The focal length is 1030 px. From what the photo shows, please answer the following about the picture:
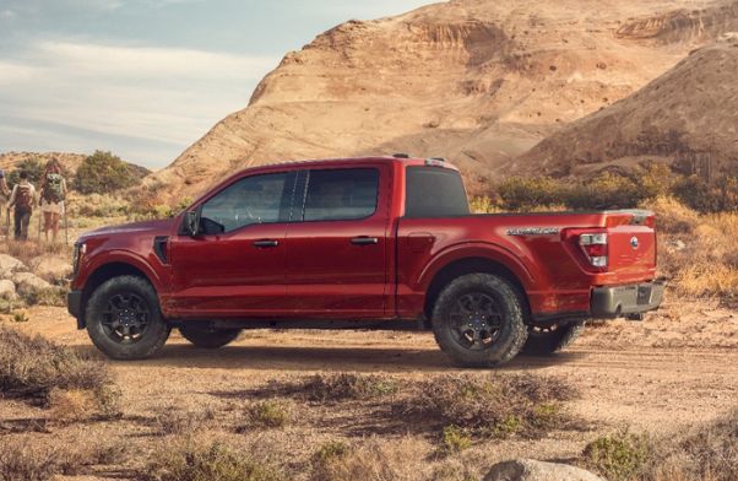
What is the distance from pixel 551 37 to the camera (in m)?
61.8

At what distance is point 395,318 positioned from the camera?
32.6 feet

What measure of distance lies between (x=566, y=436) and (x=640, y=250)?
349cm

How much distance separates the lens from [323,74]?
6171 cm

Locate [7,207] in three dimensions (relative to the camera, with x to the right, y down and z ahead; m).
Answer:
(-8.88, -0.80, 25.35)

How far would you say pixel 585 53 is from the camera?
59.4 metres

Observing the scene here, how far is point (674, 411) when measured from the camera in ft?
25.4

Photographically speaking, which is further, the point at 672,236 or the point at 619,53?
the point at 619,53

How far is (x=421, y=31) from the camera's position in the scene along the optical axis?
213ft

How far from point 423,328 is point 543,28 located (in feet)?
182

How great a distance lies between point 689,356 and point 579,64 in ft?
165

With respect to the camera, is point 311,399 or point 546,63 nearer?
point 311,399

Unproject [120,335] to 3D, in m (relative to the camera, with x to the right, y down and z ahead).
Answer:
(-2.65, 1.01, 11.03)

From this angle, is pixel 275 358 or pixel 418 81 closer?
pixel 275 358

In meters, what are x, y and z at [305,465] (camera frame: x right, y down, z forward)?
(-0.38, 1.34, 6.16)

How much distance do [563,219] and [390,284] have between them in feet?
5.74

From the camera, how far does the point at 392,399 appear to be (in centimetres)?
830

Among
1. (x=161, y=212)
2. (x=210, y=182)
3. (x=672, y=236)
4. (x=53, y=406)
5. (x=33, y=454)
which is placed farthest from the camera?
(x=210, y=182)

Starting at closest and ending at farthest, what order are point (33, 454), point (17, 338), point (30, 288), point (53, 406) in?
point (33, 454), point (53, 406), point (17, 338), point (30, 288)

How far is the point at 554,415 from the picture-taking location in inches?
282

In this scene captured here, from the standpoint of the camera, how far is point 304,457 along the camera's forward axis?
256 inches

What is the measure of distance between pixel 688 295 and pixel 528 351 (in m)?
4.37

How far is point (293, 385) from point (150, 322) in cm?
261
